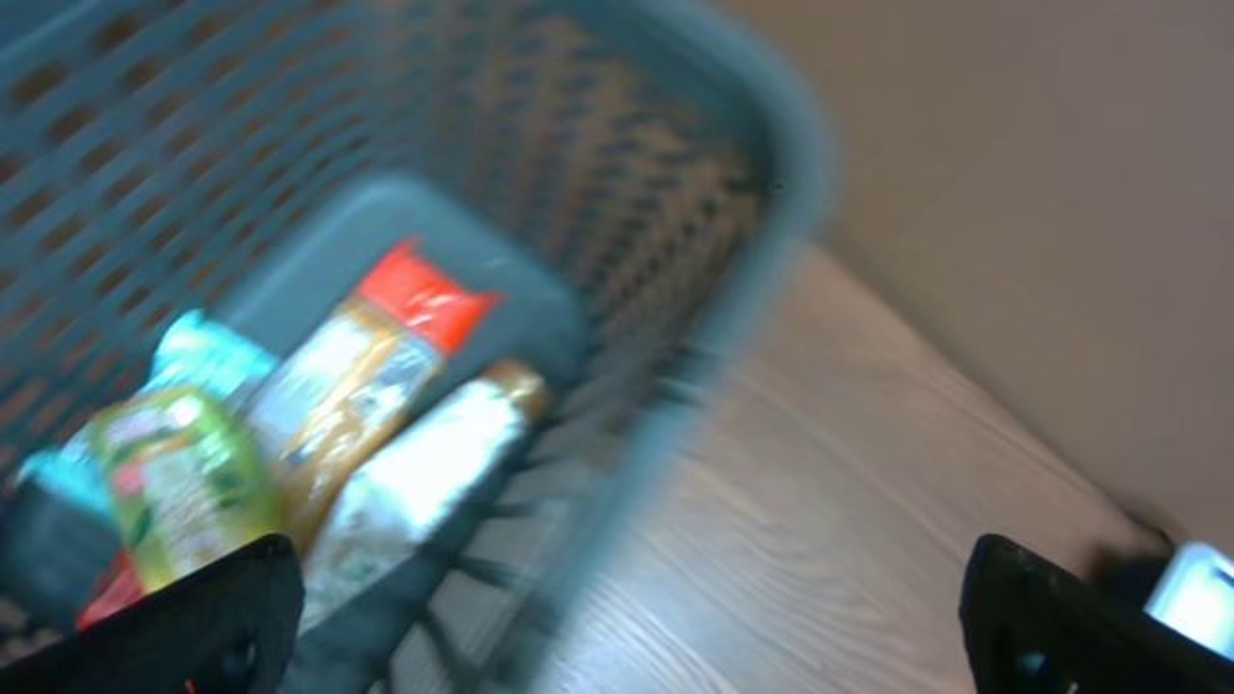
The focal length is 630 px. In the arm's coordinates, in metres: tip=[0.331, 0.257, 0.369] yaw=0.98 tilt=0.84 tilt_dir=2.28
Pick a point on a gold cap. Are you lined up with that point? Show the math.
Gold cap: at (525, 386)
Going straight down, the gripper lands at: (473, 569)
Gap right in the image ~ 0.030 m
Gap up in the image ~ 0.119 m
Image right, in the arm's axes = (cos(yaw), sin(yaw)) = (cos(0.98), sin(0.98)) = (0.557, 0.830)
Image up, in the arm's axes = (-sin(yaw), cos(yaw)) = (-0.830, 0.557)
Move = gap right * image right + gap up * image up = 0.030 * (0.557, 0.830) + 0.119 * (-0.830, 0.557) = (-0.082, 0.091) m
Goal = tip + move = (0.331, 0.257) + (-0.082, 0.091) = (0.249, 0.348) m
Length of the move = sqrt((-0.082)**2 + 0.091**2) = 0.122 m
Lined up (within 0.02 m)? 0.122 >= 0.02, so no
